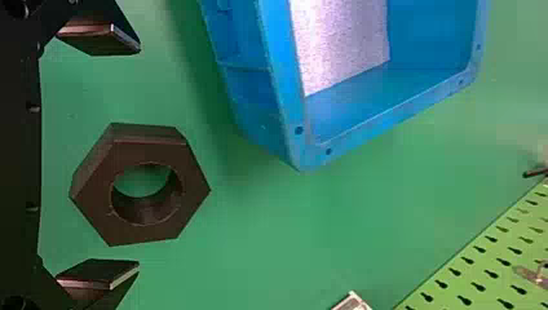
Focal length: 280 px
[INFO] the black hexagonal nut at column 138, row 153 distance from viewpoint: 197 mm.
[INFO] the point at column 51, row 93 camera depth: 201 mm.
[INFO] the point at column 162, row 53 distance from viewpoint: 229 mm.
[INFO] distance the black hexagonal nut at column 138, row 153 to the point at column 317, row 74: 192 mm.
